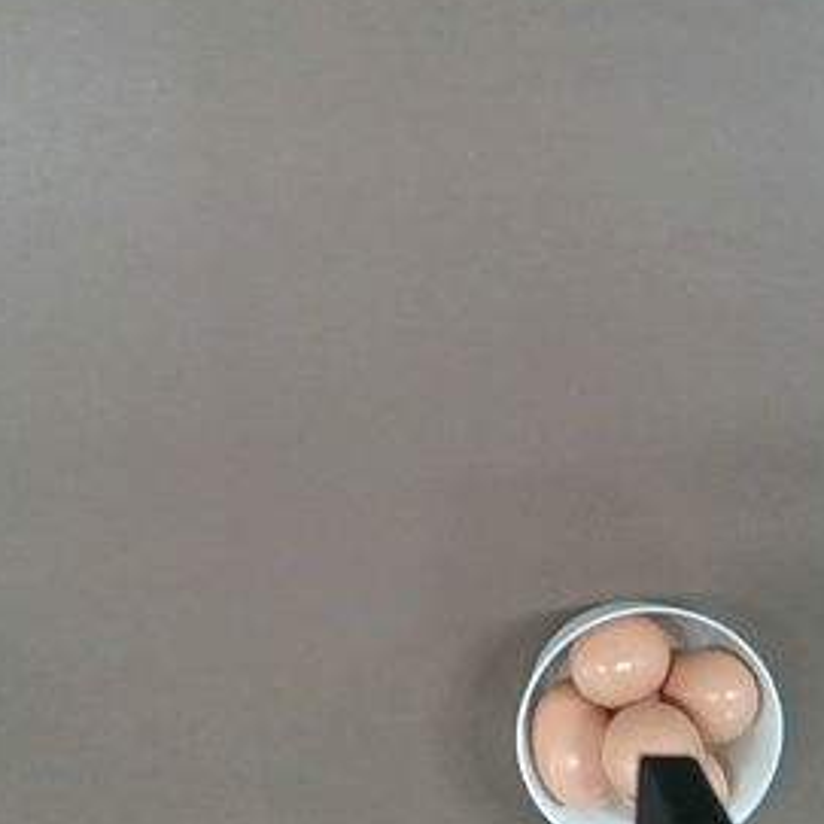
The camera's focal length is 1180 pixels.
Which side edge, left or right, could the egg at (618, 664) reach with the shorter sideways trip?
right
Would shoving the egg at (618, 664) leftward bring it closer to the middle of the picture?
yes
